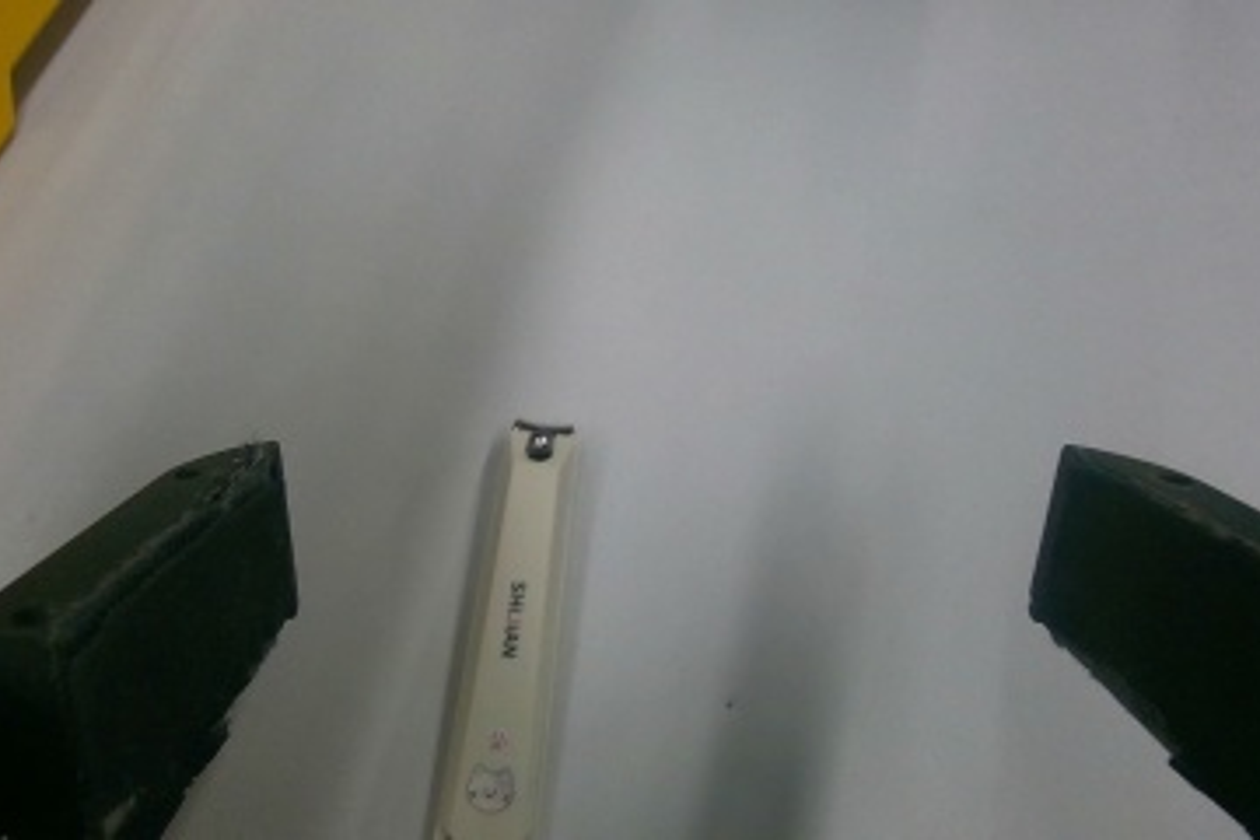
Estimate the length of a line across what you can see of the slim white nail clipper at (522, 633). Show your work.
Real size ~ 1.4 cm
Opposite edges: (467, 628), (554, 637)
Size in the image = sqrt((554 - 467)**2 + (637 - 628)**2) = 87 px
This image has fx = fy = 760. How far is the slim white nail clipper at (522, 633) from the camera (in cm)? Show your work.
Depth = focal length * real size / size in the image = 760 * 1.4 / 87 = 12.2 cm
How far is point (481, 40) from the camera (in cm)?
18.1
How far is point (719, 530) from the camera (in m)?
0.139
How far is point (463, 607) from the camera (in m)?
0.132
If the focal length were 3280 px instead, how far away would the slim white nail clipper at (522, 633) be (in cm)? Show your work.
Depth = focal length * real size / size in the image = 3280 * 1.4 / 87 = 52.8 cm
